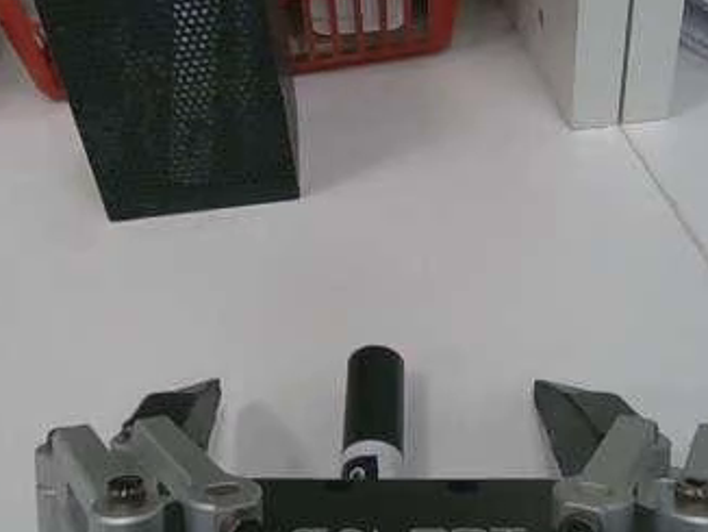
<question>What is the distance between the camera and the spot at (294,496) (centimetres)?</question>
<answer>14.2 cm</answer>
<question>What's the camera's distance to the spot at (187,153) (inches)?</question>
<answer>11.4 in</answer>
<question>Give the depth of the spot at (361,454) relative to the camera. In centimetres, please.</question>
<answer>19.9 cm</answer>
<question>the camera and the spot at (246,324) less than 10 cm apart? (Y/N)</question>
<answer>N</answer>
